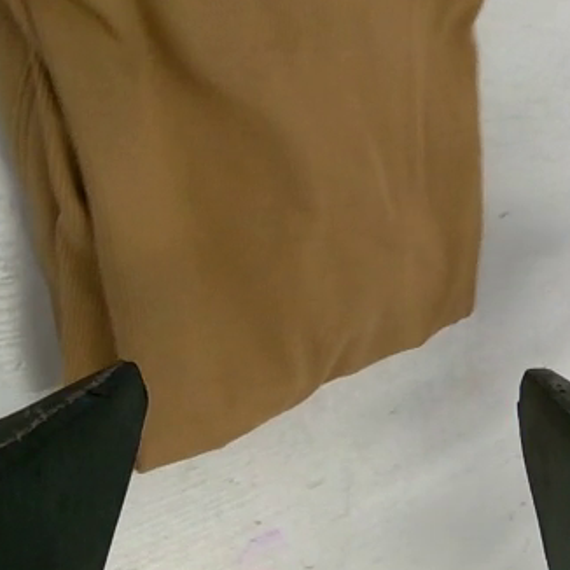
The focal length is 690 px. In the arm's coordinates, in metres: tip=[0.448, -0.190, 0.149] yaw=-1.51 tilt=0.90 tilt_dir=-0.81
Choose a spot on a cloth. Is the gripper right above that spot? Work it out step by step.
Cloth: at (238, 107)
Where the gripper would land: (134, 287)
Error right in the image: about 0.046 m
Error up in the image: about 0.050 m
Image right, in the arm's axes = (cos(yaw), sin(yaw)) = (cos(-1.51), sin(-1.51)) = (0.061, -0.998)
Image up, in the arm's axes = (-sin(yaw), cos(yaw)) = (0.998, 0.061)
Move = error right * image right + error up * image up = 0.046 * (0.061, -0.998) + 0.050 * (0.998, 0.061) = (0.053, -0.043) m
New position = tip + move = (0.448, -0.190) + (0.053, -0.043) = (0.501, -0.233) m
Length of the move = sqrt(0.053^2 + (-0.043)^2) = 0.068 m
Lined up (within 0.02 m)? 0.068 >= 0.02, so no
